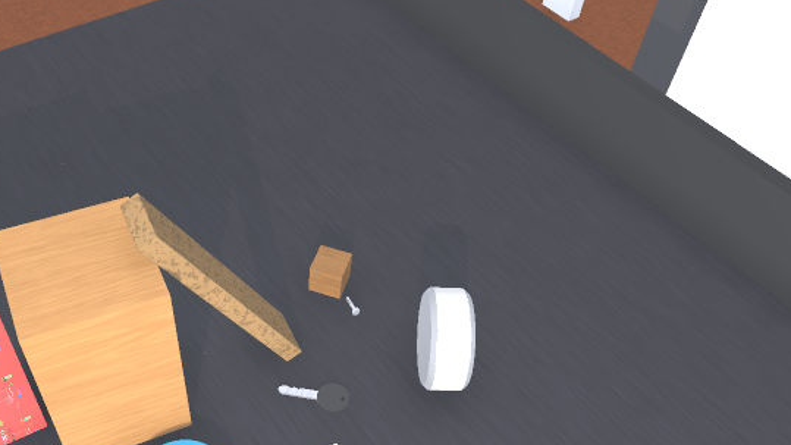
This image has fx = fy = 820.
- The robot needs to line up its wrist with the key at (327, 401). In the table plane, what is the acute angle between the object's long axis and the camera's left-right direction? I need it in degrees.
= 2
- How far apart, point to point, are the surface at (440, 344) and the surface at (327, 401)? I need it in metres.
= 0.111
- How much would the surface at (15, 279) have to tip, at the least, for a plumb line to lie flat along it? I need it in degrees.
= 90
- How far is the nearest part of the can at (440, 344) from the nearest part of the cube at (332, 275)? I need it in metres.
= 0.076
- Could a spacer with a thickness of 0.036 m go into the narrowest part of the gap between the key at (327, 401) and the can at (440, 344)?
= yes
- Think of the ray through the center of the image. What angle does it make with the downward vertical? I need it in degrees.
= 45
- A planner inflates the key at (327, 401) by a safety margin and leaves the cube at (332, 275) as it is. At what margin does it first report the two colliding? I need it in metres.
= 0.095
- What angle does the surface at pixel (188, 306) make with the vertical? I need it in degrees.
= 90
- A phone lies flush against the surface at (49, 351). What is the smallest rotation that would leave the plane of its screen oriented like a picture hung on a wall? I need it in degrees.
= 0
